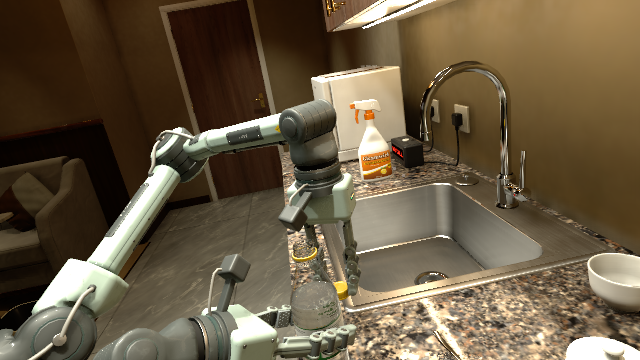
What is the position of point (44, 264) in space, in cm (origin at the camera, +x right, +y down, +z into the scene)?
(-193.6, 59.4, 259.9)

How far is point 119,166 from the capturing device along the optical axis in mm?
3198

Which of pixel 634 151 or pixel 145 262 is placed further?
pixel 145 262

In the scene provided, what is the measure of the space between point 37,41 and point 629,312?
3702 millimetres

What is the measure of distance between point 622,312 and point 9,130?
389.3cm

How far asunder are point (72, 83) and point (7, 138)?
69.4cm

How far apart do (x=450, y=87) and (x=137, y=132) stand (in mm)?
3370

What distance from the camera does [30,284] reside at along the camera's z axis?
2.630 metres

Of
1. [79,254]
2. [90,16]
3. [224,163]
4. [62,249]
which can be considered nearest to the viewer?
[62,249]

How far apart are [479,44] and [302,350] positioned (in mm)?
954

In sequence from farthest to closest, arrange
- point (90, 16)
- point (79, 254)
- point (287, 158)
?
point (90, 16), point (79, 254), point (287, 158)

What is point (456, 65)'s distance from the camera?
793 mm

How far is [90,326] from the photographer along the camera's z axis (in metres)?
0.507

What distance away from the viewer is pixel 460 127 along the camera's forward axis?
1.207 meters

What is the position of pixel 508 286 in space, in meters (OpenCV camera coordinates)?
(0.323, 0.183, 0.634)

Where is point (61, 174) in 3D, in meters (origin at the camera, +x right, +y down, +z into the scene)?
(-2.018, -0.043, 2.887)

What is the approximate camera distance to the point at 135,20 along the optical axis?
3.587m

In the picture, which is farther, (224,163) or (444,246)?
(224,163)

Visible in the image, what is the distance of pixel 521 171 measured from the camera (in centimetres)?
82.1

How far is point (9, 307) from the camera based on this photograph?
2708mm

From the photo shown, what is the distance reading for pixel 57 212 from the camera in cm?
260.7

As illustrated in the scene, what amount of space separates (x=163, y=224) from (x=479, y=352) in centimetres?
375.1

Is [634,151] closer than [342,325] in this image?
No
